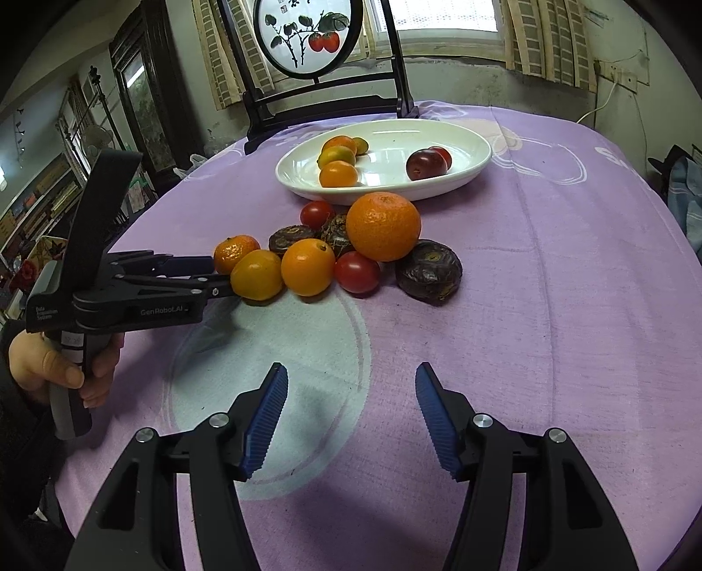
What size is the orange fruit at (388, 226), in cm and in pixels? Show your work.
Real size: about 4.5 cm
Edges: (346, 226), (420, 226)
Apparent size = 420 - 346 = 74 px
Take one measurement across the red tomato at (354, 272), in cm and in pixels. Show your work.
Real size: about 3.0 cm
Edges: (336, 263), (378, 284)
Apparent size = sqrt((378 - 336)^2 + (284 - 263)^2) = 47 px
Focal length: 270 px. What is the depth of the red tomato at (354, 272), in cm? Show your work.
Distance = focal length * real size / apparent size = 270 * 3.0 / 47 = 17.2 cm
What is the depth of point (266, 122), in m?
0.512
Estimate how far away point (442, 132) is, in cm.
31.2
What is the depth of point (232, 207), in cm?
32.1
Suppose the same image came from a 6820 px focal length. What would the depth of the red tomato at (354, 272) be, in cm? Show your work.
Distance = focal length * real size / apparent size = 6820 * 3.0 / 47 = 435.3 cm
